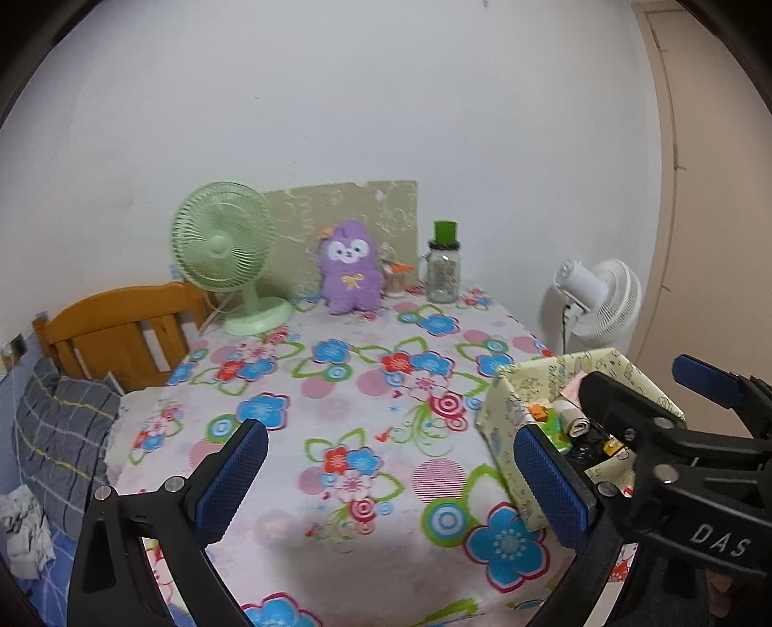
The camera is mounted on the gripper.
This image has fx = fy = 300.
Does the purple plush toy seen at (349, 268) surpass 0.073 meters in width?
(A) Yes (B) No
(A)
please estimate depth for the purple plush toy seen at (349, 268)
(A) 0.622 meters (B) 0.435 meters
(A)
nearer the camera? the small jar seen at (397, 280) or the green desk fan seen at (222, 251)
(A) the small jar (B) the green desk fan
(B)
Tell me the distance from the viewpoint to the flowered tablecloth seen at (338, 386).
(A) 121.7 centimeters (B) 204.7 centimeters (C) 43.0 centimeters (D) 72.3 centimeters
(C)
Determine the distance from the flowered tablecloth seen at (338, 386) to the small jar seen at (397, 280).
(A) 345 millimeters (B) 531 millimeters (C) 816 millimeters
(A)
